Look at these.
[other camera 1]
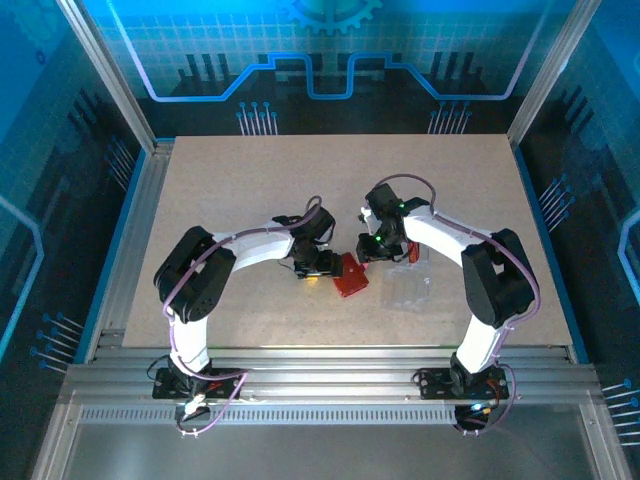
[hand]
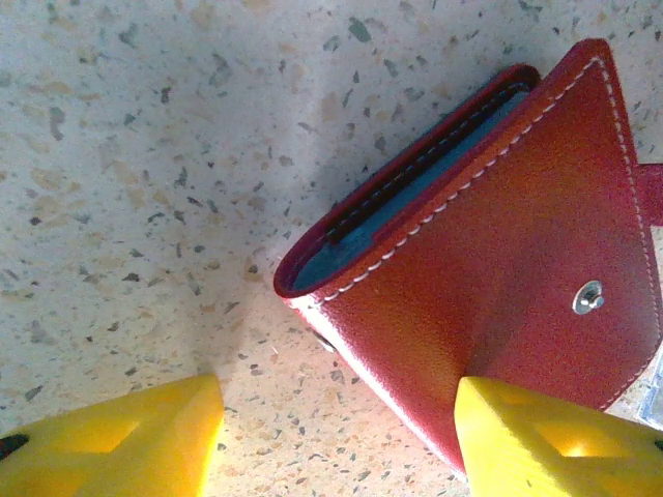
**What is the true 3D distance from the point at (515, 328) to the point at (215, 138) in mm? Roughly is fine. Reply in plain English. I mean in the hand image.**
It comes to 75 mm.

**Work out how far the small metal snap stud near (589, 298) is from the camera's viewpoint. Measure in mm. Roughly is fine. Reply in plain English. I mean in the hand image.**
The depth is 96 mm.

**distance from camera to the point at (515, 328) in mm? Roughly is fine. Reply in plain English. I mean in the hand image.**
The camera is 90 mm from the point at (515, 328).

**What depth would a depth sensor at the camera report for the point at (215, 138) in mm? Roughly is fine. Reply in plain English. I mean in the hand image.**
Roughly 73 mm.

